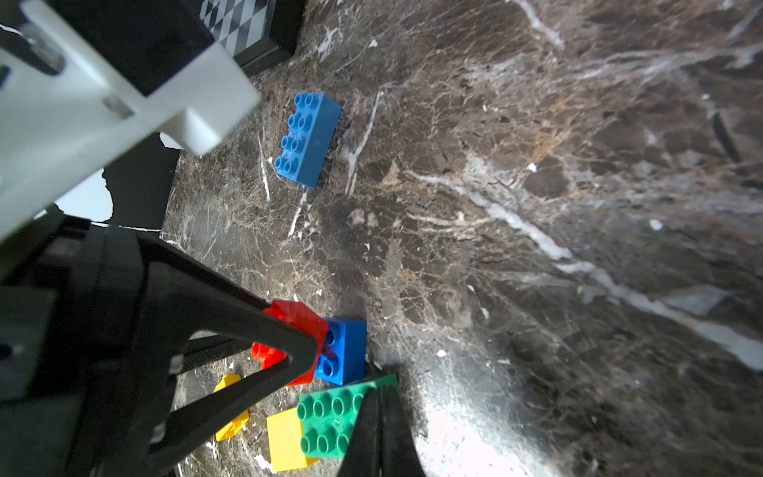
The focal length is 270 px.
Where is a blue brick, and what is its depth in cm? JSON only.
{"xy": [314, 121], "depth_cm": 20.0}
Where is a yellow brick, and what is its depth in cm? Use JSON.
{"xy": [284, 424], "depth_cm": 18.0}
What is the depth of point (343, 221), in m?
0.194
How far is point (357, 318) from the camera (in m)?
0.173
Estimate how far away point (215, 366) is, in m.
0.288
